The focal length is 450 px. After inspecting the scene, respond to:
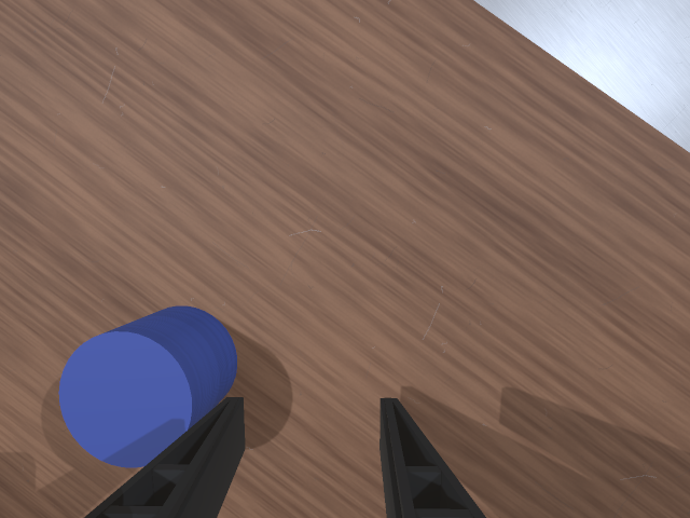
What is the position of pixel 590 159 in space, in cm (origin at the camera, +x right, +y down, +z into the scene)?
(9.0, -3.7, 16.7)

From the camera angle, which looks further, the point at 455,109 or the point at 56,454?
the point at 56,454

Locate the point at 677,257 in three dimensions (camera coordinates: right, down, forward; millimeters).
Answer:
(122, -1, 167)

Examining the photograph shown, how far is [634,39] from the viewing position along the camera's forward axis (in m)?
0.999

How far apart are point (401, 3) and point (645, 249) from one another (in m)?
0.128

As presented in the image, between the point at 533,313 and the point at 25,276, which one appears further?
the point at 25,276

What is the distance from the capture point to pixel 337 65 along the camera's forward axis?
173 mm

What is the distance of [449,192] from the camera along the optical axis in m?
0.173

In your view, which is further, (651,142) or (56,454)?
(56,454)

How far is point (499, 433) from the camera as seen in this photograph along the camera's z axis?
18.0cm

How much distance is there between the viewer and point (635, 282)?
16.9 cm

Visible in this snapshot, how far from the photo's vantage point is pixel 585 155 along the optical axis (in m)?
0.167

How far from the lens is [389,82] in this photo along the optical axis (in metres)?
0.172

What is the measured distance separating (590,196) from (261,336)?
138mm

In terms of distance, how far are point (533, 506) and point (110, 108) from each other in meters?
0.233

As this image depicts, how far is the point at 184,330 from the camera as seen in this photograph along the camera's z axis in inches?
6.40

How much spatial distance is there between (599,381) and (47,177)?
0.775 feet
